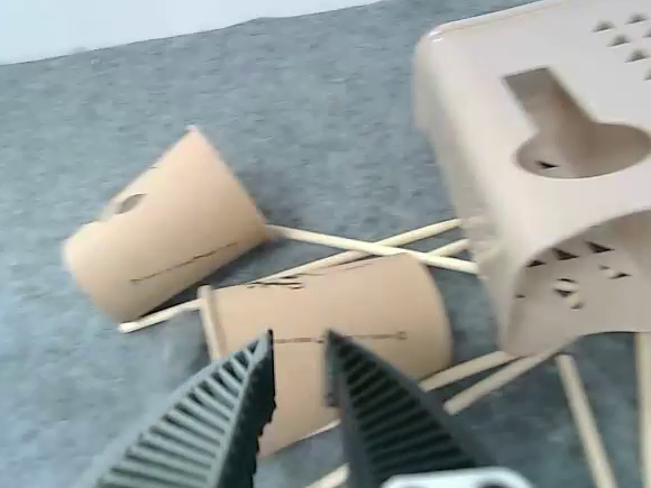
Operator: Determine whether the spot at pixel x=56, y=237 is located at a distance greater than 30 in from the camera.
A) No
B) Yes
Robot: A
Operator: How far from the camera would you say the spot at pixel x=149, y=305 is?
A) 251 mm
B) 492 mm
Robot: A
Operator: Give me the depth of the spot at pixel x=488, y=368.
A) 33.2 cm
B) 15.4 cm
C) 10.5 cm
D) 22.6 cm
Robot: D
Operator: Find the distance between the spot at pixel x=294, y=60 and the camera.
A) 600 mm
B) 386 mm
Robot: B
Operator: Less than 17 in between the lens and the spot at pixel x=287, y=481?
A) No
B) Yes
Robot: B
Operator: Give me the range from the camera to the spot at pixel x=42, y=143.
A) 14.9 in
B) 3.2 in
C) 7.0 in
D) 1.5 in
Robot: A
